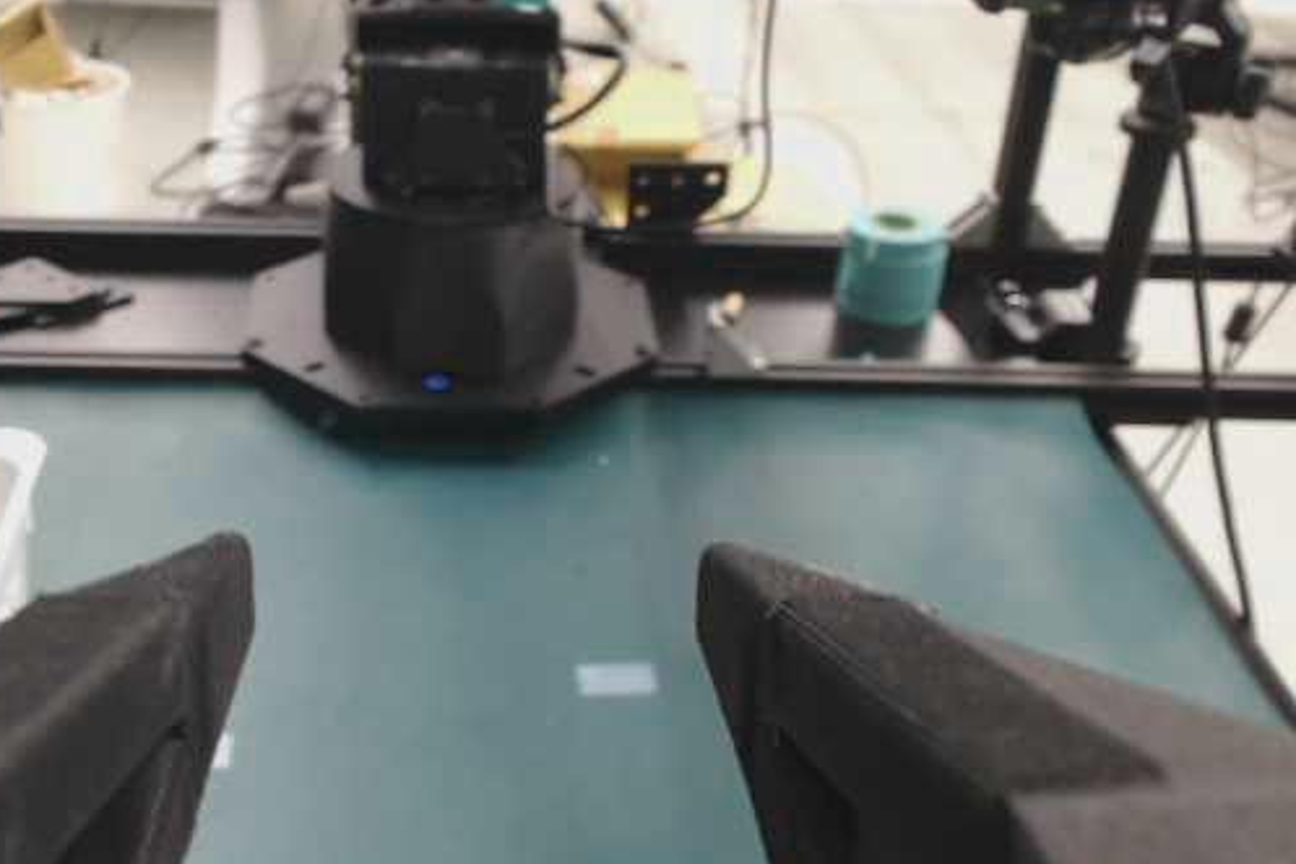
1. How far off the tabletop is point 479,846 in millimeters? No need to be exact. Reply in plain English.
Its height is 0 mm.
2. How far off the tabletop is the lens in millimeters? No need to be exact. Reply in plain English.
The camera is at 385 mm.
